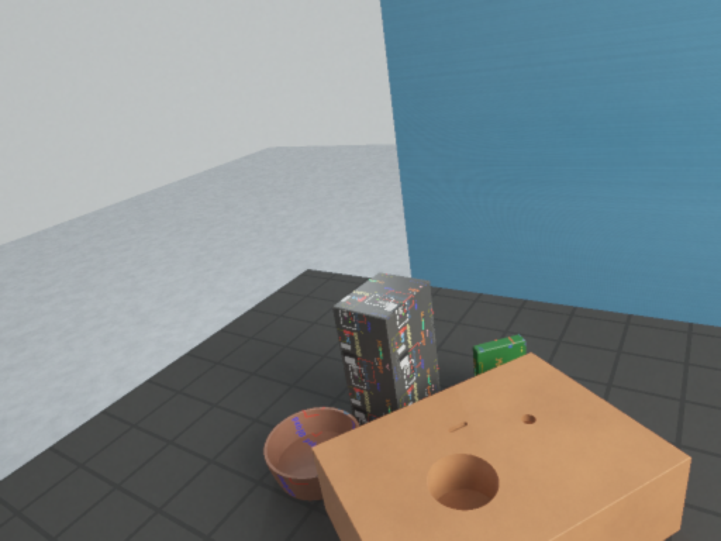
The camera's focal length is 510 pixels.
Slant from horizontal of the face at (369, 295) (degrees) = 0°
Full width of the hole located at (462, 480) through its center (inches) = 1.7 in
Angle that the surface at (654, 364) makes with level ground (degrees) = 0°
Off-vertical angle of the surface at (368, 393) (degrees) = 0°
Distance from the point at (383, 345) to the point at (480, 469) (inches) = 4.2 in
